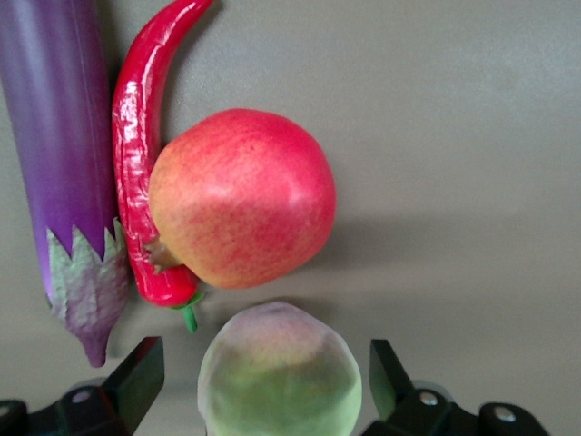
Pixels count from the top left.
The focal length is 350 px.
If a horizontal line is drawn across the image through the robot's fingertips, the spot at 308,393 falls below it.
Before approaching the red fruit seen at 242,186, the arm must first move 0.7 cm to the left and 7.5 cm up.
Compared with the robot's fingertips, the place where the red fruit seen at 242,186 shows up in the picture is higher.
